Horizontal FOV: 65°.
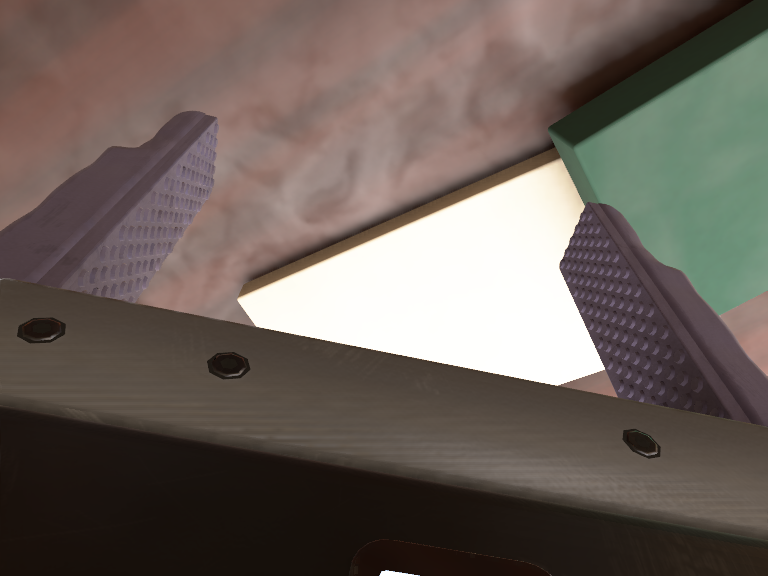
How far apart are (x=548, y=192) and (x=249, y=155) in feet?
0.518

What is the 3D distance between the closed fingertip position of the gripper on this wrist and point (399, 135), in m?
0.141

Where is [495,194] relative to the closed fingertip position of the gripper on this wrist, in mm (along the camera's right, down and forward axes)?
(53, -20, 127)

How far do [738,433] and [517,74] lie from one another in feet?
0.823

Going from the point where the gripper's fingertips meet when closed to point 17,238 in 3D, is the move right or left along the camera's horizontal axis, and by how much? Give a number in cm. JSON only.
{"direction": "left", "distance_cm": 6.4}

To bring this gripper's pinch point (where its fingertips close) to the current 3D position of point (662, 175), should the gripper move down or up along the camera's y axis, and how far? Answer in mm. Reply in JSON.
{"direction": "up", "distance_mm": 21}

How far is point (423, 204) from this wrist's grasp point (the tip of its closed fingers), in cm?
15.2

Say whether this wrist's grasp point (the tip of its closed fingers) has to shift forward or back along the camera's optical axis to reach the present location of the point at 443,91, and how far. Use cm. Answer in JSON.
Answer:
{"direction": "forward", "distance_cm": 11.9}

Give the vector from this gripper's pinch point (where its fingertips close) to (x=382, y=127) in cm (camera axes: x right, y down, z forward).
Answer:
(-0.5, -5.5, 12.9)

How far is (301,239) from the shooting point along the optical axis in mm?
347

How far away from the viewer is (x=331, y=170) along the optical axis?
12.80 inches

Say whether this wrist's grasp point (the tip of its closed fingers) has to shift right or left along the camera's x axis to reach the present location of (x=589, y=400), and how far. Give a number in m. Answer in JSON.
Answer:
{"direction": "right", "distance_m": 0.022}

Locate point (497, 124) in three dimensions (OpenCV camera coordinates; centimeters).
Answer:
(5.8, -8.4, 31.0)

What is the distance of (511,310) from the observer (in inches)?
13.65

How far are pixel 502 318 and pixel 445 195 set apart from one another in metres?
0.079

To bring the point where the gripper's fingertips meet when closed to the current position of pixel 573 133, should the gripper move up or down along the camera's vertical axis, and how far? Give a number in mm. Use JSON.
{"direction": "up", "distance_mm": 40}

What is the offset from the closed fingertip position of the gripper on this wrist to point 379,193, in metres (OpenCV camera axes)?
(-0.007, -0.024, 0.148)

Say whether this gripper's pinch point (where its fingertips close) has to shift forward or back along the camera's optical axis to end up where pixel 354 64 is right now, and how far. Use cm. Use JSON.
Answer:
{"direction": "forward", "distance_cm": 11.3}

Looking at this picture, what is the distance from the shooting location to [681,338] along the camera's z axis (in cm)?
12.2

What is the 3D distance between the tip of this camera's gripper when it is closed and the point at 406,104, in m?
0.139
